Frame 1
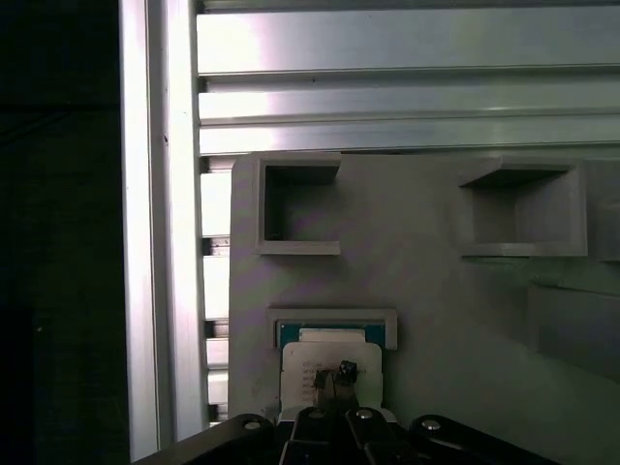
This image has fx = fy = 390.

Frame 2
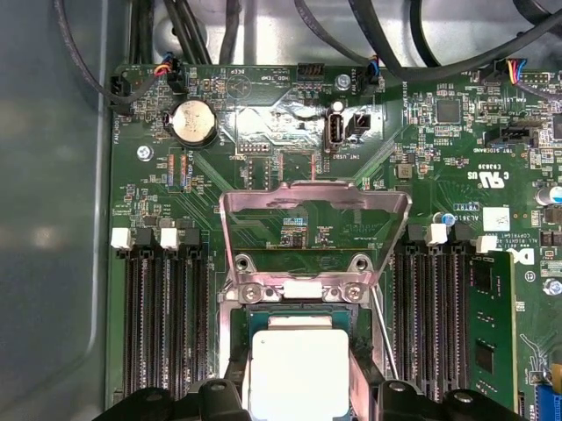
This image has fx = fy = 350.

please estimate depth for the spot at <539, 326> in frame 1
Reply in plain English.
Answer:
Roughly 17.6 centimeters from the viewpoint.
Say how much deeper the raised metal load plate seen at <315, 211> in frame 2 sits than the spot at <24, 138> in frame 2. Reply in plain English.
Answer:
Depth difference is 5.5 centimeters.
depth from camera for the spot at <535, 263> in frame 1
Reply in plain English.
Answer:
Around 18.2 centimeters.
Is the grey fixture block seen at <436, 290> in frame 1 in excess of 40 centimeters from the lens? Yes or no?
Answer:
no
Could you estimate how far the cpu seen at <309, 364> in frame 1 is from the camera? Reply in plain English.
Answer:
Roughly 16.3 centimeters.
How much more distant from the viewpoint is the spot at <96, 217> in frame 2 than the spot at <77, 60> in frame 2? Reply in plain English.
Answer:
It's 2.5 centimeters deeper.
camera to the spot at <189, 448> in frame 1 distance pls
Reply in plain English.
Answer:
It's roughly 9.4 centimeters from the lens.
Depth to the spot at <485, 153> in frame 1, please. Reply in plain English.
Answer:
About 19.1 centimeters.
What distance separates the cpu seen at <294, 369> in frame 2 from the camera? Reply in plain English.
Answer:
That's 14.4 centimeters.
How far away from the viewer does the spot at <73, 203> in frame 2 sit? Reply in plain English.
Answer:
About 14.0 centimeters.
